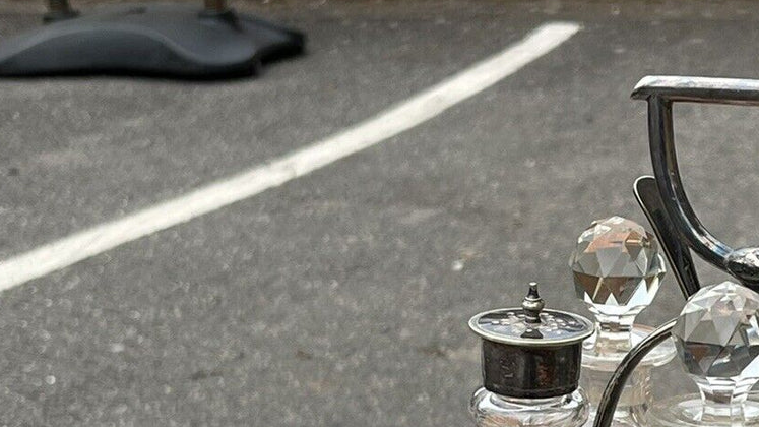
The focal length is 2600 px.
the silver bottle cap at (530,349) range from camera: 66 centimeters
sensor-to-faceted glass stopper at (725,342) distance: 64 centimeters
camera depth of the point at (706,314): 64 centimeters
the point at (663,235) observed depth: 71 centimeters
measured depth of the point at (539,407): 67 centimeters
the point at (535,394) camera distance: 67 centimeters
distance between the faceted glass stopper at (725,342) and the point at (539,407): 6 centimeters
